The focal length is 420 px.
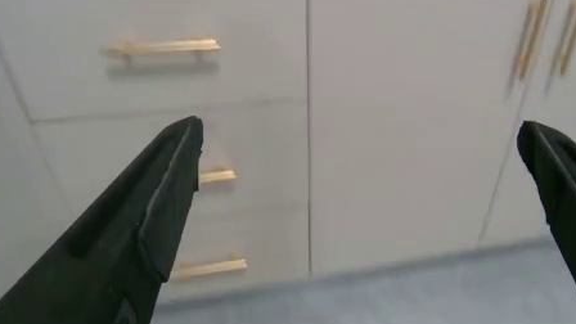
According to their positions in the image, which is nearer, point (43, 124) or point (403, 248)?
point (43, 124)

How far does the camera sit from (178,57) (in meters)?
0.62

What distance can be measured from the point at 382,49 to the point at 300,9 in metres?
0.16

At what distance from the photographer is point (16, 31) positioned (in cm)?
56.7

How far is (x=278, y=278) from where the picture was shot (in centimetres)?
100.6

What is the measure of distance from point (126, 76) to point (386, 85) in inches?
16.19

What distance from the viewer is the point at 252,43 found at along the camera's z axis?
632mm

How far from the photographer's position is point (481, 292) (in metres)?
0.98

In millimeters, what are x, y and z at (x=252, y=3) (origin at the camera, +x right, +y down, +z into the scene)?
(-49, -224, 594)

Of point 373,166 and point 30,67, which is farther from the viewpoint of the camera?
point 373,166

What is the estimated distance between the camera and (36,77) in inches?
23.92

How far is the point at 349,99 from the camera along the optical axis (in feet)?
2.38

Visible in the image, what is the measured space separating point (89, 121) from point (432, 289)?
802 mm

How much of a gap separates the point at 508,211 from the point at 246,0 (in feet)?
2.71

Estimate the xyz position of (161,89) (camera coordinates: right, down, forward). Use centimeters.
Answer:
(-18.7, -10.9, 65.0)

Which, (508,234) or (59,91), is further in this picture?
(508,234)

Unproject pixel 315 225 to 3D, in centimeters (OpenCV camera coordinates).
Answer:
(6.1, 13.5, 91.5)

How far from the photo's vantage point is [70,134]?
670mm

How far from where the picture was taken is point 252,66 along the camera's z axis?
65.4 cm

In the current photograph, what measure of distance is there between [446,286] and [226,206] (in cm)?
56.4

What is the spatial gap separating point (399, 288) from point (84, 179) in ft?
2.31
